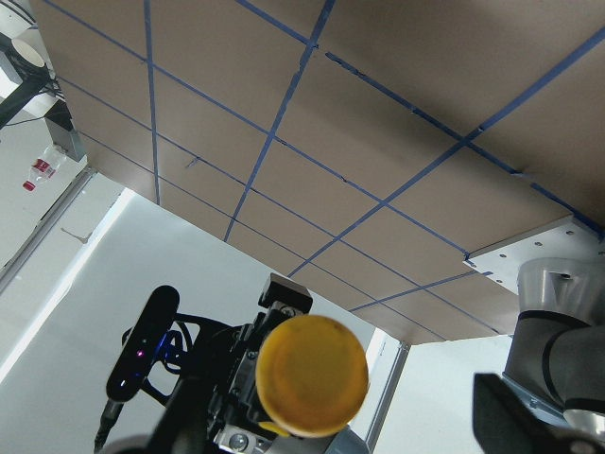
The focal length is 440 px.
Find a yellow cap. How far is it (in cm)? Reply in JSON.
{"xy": [312, 368], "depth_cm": 14.2}
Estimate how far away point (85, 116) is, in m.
1.064
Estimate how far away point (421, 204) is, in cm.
76.3
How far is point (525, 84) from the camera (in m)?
0.479
